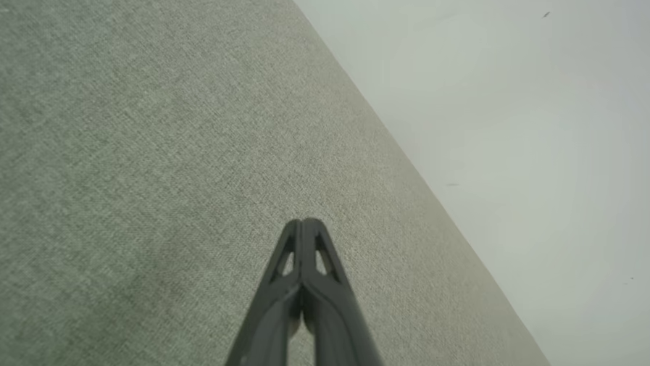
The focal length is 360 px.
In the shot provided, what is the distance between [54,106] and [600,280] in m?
0.894

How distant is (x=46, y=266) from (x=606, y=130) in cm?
72.4

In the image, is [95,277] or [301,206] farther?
[301,206]

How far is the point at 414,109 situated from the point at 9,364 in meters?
0.606

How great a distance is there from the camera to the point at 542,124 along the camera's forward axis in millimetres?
592

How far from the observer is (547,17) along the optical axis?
52.4 cm

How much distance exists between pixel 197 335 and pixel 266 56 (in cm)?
19.0

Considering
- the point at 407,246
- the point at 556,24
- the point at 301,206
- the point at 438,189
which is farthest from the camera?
the point at 438,189

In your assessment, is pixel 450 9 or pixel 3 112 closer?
pixel 3 112

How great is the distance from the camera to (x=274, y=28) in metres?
0.283

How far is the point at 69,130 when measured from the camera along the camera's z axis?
12.1cm

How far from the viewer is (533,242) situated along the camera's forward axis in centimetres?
69.1

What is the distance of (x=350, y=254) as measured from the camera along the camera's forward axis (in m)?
0.218

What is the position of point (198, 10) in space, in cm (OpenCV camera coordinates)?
(-7.5, -10.2, 21.2)

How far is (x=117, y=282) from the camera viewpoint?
0.113m

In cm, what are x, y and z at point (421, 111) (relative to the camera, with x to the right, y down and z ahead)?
(15.9, -11.6, 61.5)

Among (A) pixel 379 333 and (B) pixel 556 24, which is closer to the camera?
(A) pixel 379 333

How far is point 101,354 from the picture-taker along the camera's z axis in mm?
101

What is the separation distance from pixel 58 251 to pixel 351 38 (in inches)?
21.45

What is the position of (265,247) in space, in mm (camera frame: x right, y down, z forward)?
(-29, 32, 168)

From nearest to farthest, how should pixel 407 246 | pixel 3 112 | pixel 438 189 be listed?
1. pixel 3 112
2. pixel 407 246
3. pixel 438 189

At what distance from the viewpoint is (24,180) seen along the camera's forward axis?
0.104m

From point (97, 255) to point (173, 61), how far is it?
0.345ft
